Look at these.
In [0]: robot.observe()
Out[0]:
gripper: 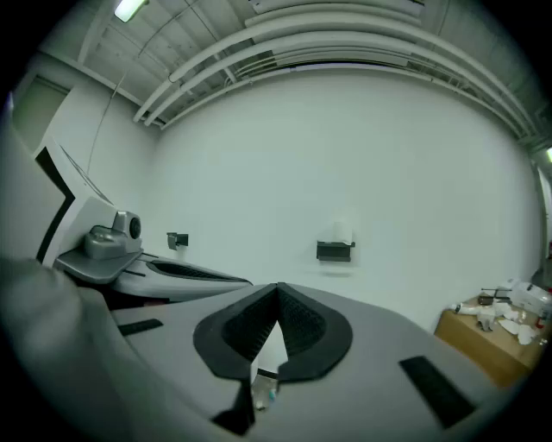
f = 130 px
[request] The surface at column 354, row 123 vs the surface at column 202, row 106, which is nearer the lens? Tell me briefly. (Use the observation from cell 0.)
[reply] It's the surface at column 354, row 123.
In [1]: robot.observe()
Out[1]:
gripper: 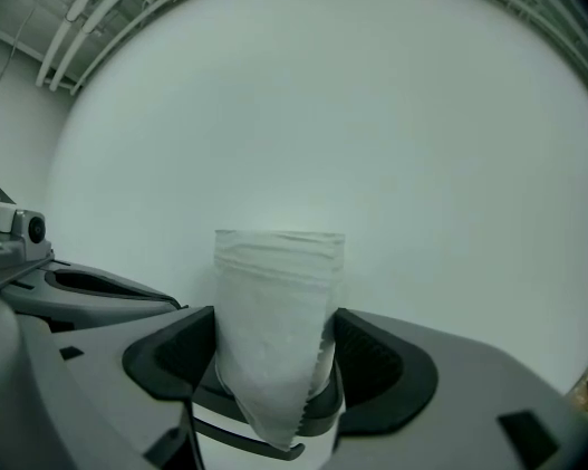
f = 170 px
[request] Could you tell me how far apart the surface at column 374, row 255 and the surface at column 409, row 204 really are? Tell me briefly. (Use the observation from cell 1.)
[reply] They're about 64 mm apart.
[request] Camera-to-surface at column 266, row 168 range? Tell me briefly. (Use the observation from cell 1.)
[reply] 177 mm from the camera.
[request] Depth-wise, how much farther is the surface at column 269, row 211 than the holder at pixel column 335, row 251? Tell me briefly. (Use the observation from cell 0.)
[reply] I'd say 145 mm.
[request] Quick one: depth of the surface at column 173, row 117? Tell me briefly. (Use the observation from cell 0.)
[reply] It's about 1206 mm away.
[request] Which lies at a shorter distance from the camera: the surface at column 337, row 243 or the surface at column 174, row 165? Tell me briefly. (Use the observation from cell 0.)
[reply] The surface at column 337, row 243.
